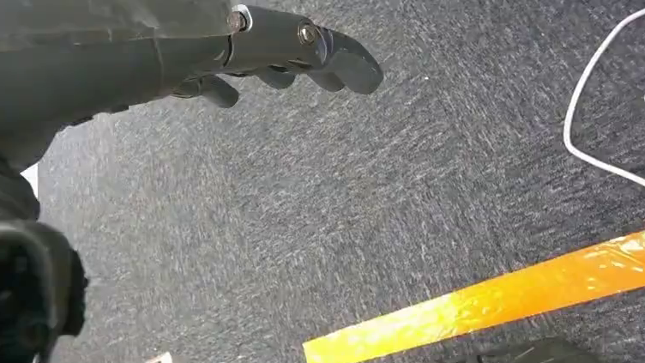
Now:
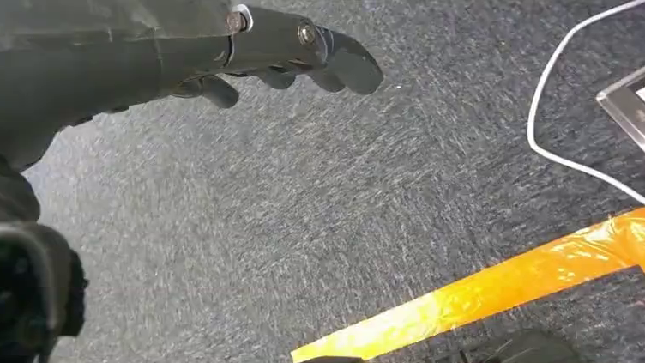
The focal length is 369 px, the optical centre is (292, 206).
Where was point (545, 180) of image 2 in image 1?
[579, 184]
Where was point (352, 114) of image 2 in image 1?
[376, 105]
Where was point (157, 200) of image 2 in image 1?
[175, 184]
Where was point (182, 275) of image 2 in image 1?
[197, 260]
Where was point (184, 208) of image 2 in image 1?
[202, 193]
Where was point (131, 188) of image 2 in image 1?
[150, 170]
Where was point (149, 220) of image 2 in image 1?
[167, 203]
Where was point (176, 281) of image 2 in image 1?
[191, 265]
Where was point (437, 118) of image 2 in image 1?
[466, 113]
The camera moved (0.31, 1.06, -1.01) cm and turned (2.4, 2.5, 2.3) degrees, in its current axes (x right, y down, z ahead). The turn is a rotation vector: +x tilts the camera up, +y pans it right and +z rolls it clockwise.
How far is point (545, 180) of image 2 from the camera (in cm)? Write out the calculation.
Same point in image 1: (579, 184)
Lens distortion: small
Corrected for the turn = (579, 184) rotated by (-2.4, -2.5, -2.3) degrees = (553, 189)
Shift in y = 189 − 180 = 9 px, too small to triangulate
Estimated depth ≈ 43.8 cm
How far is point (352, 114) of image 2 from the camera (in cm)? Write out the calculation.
Same point in image 1: (376, 105)
Lens distortion: small
Corrected for the turn = (376, 105) rotated by (-2.4, -2.5, -2.3) degrees = (355, 119)
Shift in y = 119 − 114 = 5 px, too small to triangulate
Estimated depth ≈ 60.8 cm
